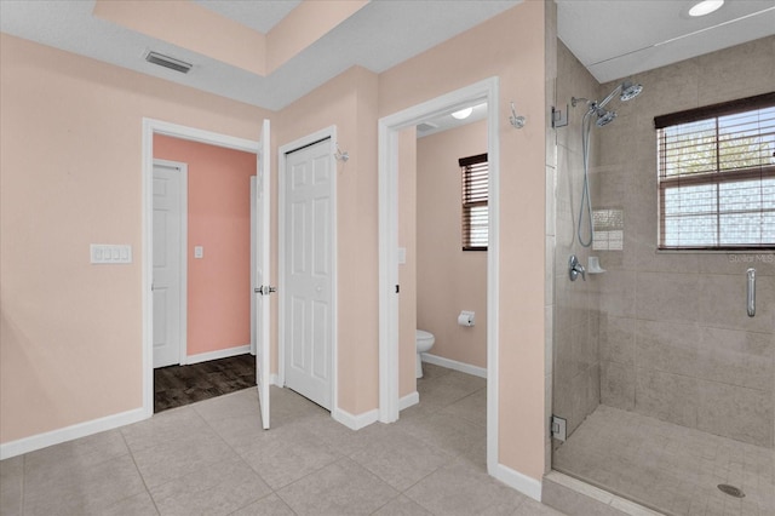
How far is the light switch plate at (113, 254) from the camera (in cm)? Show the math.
Edges: (89, 254), (131, 254)
Physical size ~ 28.2 cm
Size in pixels = 131 - 89 = 42 px
Focal length ~ 390 px
Depth = focal length * physical size / size in pixels = 390 * 28.2 / 42 = 261.9 cm
